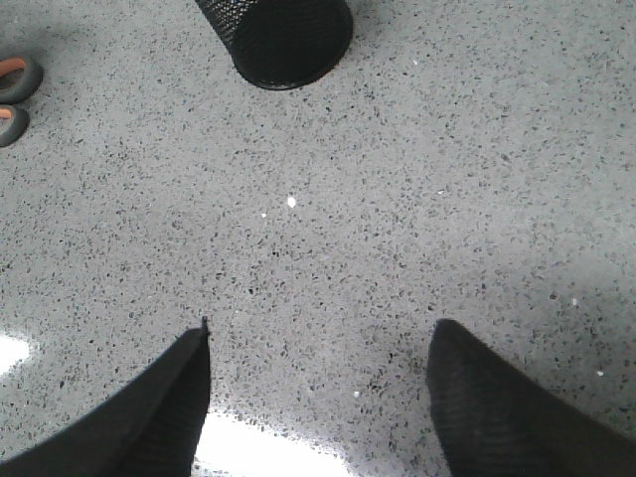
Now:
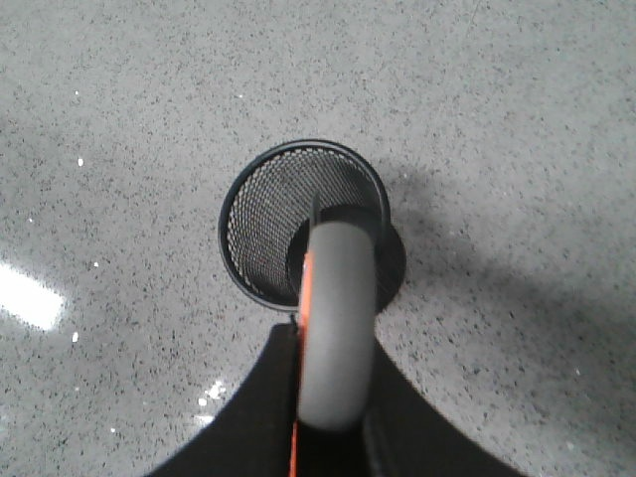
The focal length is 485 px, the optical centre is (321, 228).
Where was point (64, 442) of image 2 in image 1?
[9, 265]
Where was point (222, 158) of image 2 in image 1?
out of view
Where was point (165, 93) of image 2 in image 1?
out of view
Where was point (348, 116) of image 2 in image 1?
out of view
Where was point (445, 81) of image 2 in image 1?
out of view
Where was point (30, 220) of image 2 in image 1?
out of view
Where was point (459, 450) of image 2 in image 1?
on the gripper
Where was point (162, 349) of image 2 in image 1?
[110, 156]
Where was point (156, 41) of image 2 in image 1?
out of view
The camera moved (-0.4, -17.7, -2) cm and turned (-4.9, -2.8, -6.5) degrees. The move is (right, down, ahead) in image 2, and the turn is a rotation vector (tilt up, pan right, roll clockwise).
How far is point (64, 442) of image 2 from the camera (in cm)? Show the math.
Same point in image 1: (9, 265)
Lens distortion: small
With the camera's turn undone = (9, 265) rotated by (4.9, 2.8, 6.5) degrees = (42, 190)
Shift in y = 190 - 442 = -252 px
Pixels from centre = 190 - 228 = -38 px
Depth = (focal length * move down - pixels from centre * move ahead) / shift = (485 * (-17.7) - (-38) * (-2)) / (-252) = (-8584.5 - 76) / (-252) = -8660.5 / (-252) = 34.4 cm
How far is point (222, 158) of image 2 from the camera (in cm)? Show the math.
Same point in image 1: out of view, so can't triangulate
Depth by eye ≈ 38.3 cm
